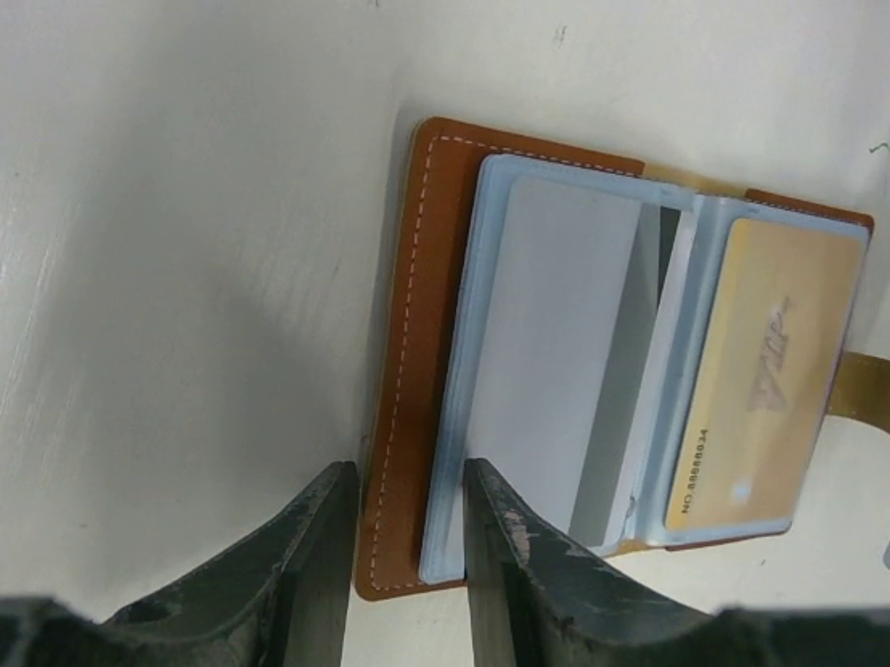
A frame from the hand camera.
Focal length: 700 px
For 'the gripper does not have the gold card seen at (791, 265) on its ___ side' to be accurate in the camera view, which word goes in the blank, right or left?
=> Left.
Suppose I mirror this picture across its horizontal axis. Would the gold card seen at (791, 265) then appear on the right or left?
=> Right.
